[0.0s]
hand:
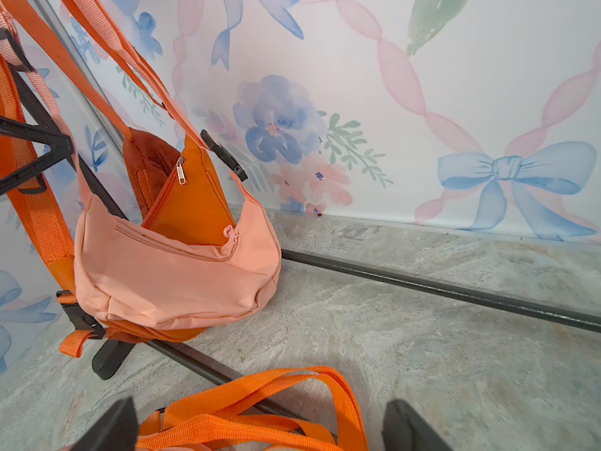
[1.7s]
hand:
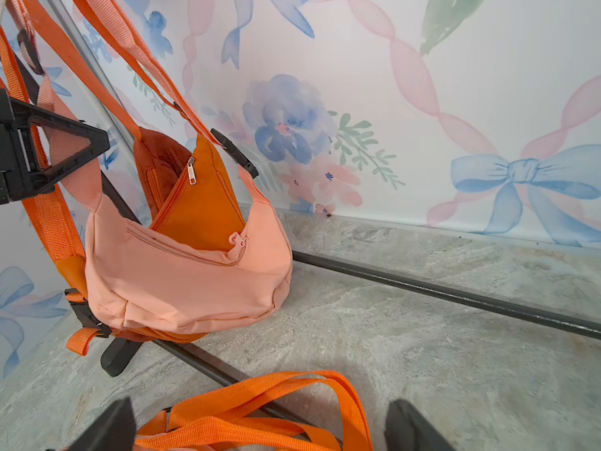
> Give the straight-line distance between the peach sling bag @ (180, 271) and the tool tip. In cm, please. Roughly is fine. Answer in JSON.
{"estimate_cm": 32}
